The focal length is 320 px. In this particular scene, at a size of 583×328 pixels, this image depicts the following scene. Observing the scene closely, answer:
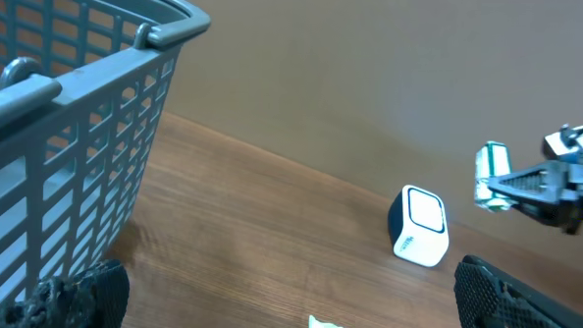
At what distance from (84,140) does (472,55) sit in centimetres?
61.3

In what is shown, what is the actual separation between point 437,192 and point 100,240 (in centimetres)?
65.1

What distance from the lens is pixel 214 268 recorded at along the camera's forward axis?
406mm

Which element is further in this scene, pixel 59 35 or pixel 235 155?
pixel 235 155

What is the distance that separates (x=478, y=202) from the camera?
0.445 m

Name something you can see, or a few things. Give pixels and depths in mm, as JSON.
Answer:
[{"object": "box", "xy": [488, 173], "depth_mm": 443}, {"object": "scanner", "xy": [421, 225], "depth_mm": 548}]

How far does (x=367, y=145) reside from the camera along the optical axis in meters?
0.671

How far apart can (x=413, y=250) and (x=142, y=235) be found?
429 millimetres

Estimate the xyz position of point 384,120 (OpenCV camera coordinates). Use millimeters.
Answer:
(187, -88, 641)

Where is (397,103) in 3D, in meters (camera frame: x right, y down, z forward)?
(0.208, -0.118, 0.621)

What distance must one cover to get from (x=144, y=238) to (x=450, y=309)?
46.7cm

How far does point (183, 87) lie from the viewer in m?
0.659

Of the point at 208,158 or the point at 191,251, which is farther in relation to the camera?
the point at 208,158

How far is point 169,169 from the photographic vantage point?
0.536m

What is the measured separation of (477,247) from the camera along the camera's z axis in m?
0.681

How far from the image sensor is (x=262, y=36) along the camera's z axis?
592mm

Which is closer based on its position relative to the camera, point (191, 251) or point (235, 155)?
point (191, 251)

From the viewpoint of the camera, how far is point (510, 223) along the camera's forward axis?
72.0cm
